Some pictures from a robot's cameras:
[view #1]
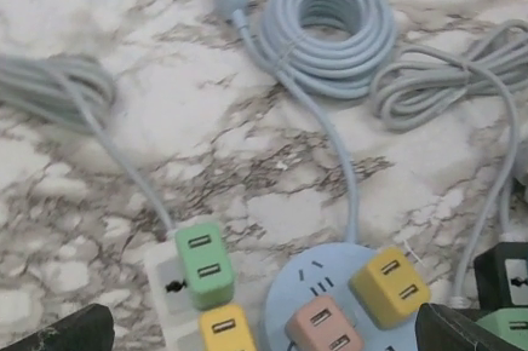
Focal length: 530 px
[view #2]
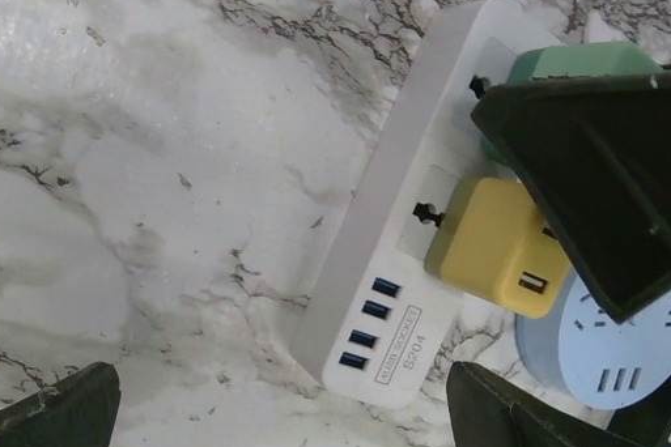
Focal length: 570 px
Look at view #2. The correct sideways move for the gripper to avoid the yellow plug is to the left.
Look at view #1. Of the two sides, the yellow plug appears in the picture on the right.
